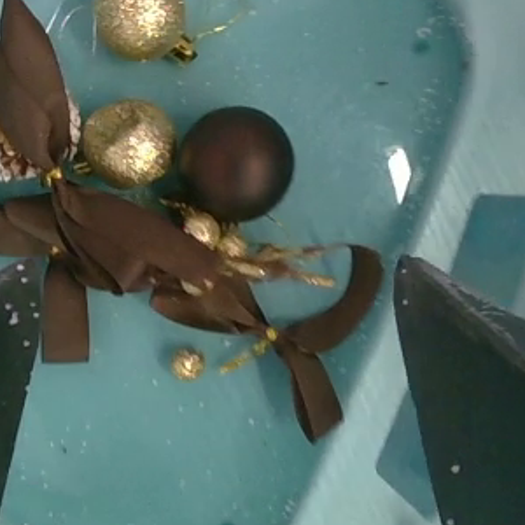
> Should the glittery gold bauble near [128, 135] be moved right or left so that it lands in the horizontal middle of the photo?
Right
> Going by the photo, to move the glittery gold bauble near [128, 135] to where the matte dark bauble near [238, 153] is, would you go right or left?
Right
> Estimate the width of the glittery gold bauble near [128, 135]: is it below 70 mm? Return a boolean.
True
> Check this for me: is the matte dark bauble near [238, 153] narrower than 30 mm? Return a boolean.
False
